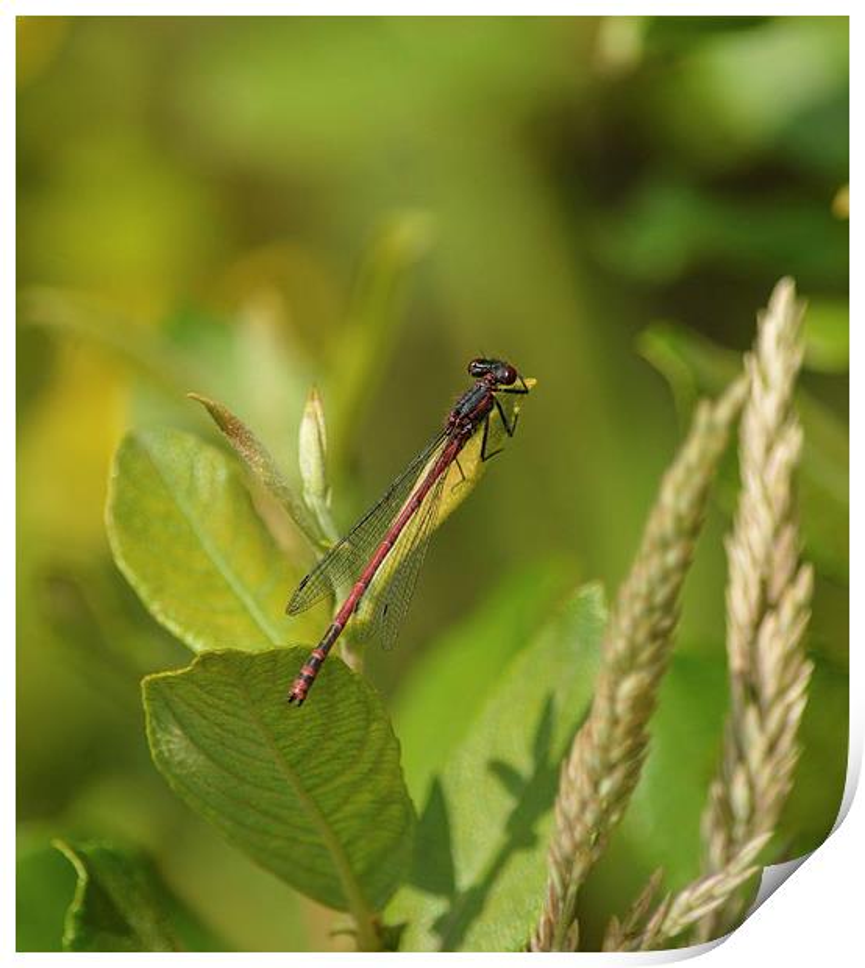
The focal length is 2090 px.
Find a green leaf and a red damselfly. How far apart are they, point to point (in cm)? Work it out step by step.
Green leaf: pixel (503, 795), depth ~ 17.7 cm
Red damselfly: pixel (402, 522), depth ~ 18.3 cm
Difference across the image ~ 2.5 cm
Depth difference = 18.3 - 17.7 = 0.6 cm
Total distance = sqrt(difference across the image**2 + depth difference**2) = sqrt(2.5**2 + 0.6**2) = 2.6 cm
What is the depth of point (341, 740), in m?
0.160
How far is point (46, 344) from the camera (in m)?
0.237
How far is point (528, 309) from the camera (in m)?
0.262
